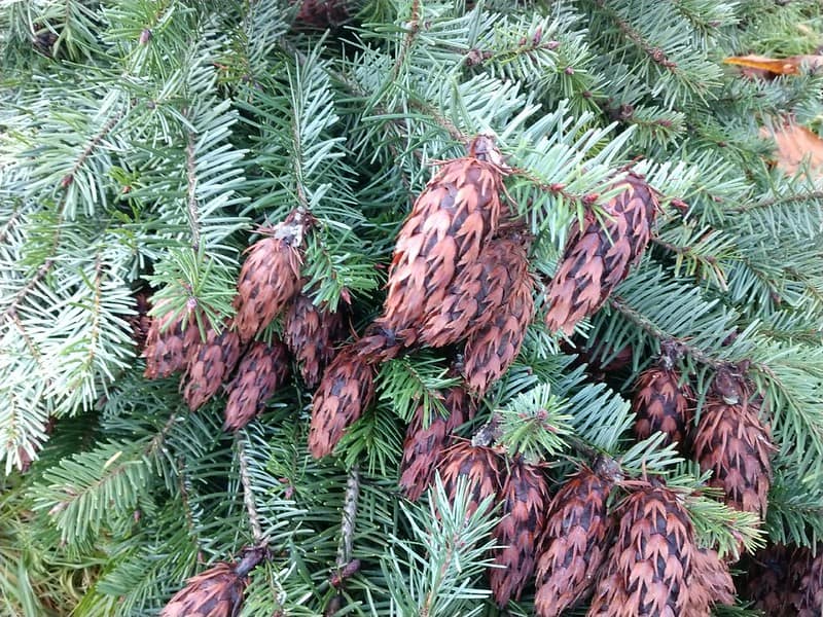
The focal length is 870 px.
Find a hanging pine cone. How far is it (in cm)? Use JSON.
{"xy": [443, 237], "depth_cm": 28.7}
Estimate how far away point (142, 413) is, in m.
0.399
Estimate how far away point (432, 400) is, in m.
0.358
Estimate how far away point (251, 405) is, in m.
0.379
